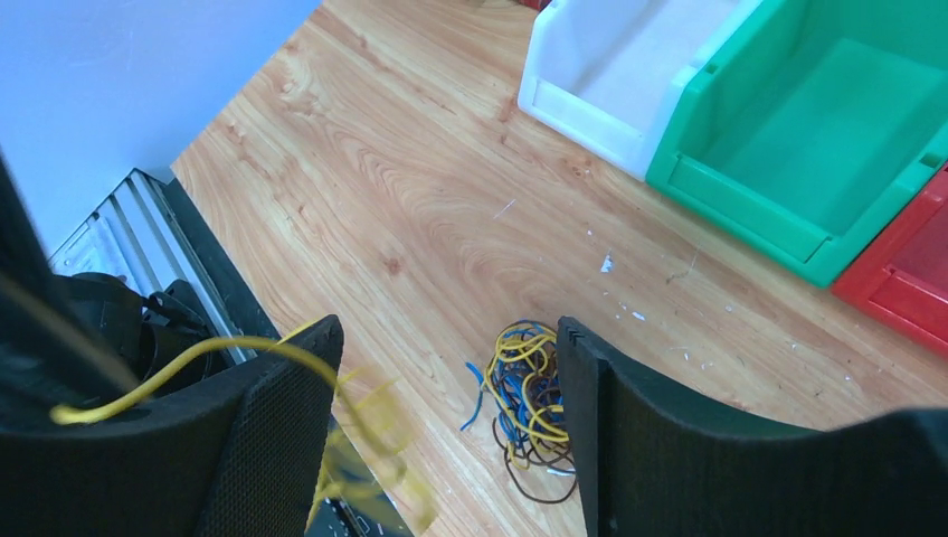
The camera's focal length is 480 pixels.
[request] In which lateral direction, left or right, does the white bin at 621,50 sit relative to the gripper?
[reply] right
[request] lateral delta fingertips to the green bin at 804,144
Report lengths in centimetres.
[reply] right 22.6cm
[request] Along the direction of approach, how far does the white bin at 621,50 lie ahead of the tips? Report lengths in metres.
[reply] about 0.306m
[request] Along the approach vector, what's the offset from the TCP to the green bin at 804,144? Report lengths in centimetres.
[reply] about 18.3cm
